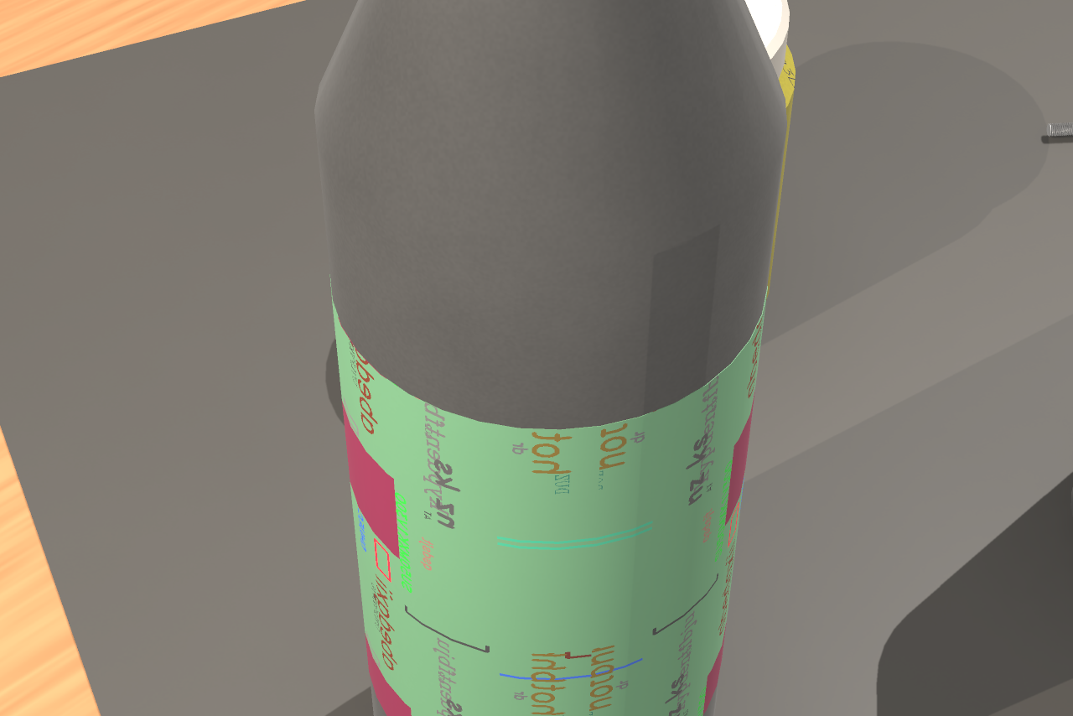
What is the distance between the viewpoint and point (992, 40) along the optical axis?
0.635 m

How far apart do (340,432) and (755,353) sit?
200mm

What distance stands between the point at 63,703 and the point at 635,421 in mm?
201

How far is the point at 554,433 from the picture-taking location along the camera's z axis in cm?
31.5

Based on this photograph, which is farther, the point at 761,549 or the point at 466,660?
the point at 761,549

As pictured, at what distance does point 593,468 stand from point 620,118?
0.067m

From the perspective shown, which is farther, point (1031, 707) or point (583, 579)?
point (1031, 707)

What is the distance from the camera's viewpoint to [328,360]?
1.750ft

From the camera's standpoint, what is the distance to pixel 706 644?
1.265 ft

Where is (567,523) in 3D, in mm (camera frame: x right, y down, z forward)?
(5, 28, 332)

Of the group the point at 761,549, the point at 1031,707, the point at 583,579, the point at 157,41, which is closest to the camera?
the point at 583,579

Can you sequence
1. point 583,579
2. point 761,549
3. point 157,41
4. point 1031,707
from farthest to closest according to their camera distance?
point 157,41, point 761,549, point 1031,707, point 583,579

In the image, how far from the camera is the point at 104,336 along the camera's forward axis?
53.9cm

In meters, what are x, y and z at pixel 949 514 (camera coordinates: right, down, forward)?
(0.105, 0.040, 0.497)

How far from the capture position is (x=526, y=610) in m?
0.350

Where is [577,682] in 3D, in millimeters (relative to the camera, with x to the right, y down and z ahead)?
(8, 61, 366)

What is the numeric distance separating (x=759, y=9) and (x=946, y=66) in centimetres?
16.3

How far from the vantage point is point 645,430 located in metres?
0.320

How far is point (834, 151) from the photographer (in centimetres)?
59.6

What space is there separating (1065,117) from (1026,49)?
3.6cm

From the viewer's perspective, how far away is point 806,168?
1.936 feet

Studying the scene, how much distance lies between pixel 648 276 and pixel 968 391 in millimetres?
254
